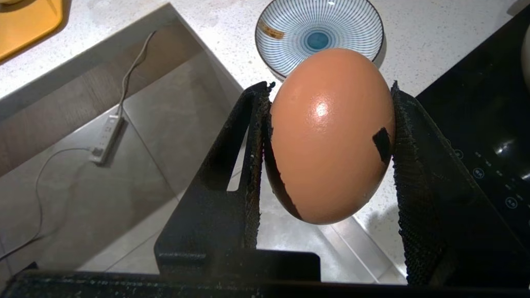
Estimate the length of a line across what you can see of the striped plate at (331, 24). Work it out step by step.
Physical span: about 17.9 cm
Edge pixels: (255, 39), (378, 15)
Span in pixels = sqrt((378 - 255)^2 + (39 - 15)^2) = 125 px
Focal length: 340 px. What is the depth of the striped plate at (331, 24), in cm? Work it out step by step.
Depth = focal length * physical span / span in pixels = 340 * 17.9 / 125 = 48.7 cm
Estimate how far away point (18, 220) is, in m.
1.259
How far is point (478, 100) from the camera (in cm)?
43.7
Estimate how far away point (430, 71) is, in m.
0.467
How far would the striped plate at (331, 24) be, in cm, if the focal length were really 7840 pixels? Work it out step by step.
Depth = focal length * physical span / span in pixels = 7840 * 17.9 / 125 = 1122.7 cm
